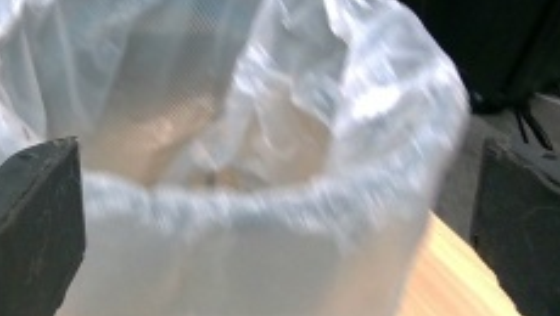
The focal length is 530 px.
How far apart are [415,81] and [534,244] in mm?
186

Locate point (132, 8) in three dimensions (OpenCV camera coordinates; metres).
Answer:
(-0.095, -0.096, 0.329)

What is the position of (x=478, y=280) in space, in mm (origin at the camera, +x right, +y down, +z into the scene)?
(184, 114, 521)

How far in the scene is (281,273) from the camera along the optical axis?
18.6cm

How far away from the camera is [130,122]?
0.387 metres

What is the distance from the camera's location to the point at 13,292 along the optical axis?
0.069 meters

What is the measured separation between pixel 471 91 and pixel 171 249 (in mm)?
1774

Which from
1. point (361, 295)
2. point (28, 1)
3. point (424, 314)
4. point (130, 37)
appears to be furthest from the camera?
point (424, 314)

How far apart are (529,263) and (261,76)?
275 millimetres

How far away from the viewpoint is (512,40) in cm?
163.9

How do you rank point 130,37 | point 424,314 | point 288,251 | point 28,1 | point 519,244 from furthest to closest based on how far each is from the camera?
point 424,314 → point 130,37 → point 28,1 → point 288,251 → point 519,244

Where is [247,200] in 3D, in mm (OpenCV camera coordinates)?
(-11, 14, 176)

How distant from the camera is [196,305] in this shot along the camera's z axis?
0.188 meters

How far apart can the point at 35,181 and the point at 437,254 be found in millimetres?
505

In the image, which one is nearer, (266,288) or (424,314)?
(266,288)

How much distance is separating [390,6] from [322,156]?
10.4 centimetres

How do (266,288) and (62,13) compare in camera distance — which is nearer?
(266,288)

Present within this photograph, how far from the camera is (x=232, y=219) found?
17.3 cm

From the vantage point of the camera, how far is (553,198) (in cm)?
7.9

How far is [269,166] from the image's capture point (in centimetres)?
37.3

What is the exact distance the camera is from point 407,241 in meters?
0.202

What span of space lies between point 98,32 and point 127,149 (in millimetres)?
102

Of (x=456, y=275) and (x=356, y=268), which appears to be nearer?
(x=356, y=268)
